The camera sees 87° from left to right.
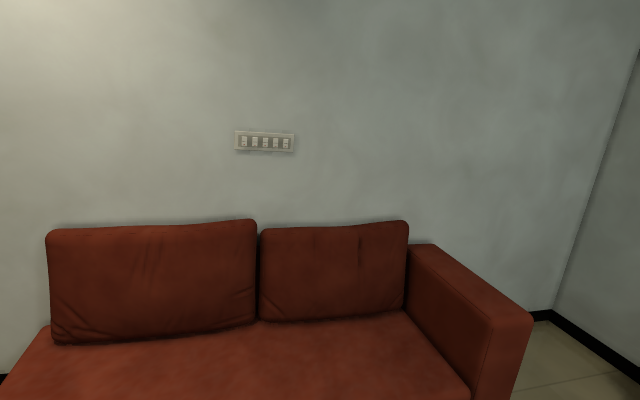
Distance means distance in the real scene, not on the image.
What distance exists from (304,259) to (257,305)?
43.0 cm

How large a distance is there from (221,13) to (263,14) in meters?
0.183

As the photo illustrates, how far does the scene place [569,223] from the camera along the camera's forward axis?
98.63 inches

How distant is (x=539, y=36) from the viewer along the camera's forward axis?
6.425 ft

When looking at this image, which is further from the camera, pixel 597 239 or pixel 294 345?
pixel 597 239

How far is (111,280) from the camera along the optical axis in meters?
1.504

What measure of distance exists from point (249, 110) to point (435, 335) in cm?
148.8

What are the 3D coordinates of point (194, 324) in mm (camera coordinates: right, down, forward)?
(-607, 602, 1645)

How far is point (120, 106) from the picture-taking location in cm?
148.7

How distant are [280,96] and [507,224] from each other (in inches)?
69.34

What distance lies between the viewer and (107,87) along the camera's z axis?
57.19 inches

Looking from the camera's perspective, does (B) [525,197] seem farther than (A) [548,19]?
Yes

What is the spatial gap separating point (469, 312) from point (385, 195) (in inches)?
29.98

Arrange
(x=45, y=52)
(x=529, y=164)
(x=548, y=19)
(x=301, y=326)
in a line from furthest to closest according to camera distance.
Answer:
1. (x=529, y=164)
2. (x=548, y=19)
3. (x=301, y=326)
4. (x=45, y=52)

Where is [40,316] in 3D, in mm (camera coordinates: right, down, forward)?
(-1367, 570, 1664)

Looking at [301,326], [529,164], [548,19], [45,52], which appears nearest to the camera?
[45,52]

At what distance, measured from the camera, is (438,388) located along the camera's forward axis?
150.2cm

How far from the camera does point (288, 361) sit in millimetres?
1572

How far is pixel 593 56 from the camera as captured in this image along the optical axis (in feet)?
6.912

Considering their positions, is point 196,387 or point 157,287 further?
point 157,287

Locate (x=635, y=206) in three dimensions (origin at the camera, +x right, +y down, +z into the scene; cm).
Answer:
(204.4, 4.2, 220.4)

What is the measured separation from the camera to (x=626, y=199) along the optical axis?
2.253 metres

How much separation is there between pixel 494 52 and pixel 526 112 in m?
0.451
